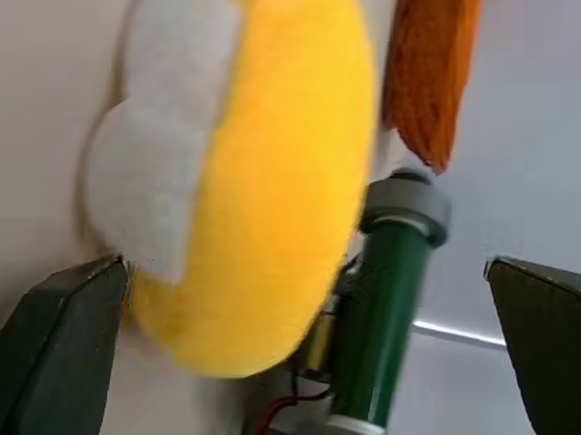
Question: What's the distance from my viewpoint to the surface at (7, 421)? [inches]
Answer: approx. 2.2 in

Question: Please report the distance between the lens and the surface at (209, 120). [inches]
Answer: approx. 3.7 in

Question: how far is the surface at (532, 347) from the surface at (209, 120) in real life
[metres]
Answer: approx. 0.066 m

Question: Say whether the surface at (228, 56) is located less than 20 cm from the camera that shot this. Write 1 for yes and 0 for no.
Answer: 1

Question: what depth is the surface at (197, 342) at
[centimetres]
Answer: approx. 11.4 cm

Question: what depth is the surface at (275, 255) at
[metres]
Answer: approx. 0.104 m

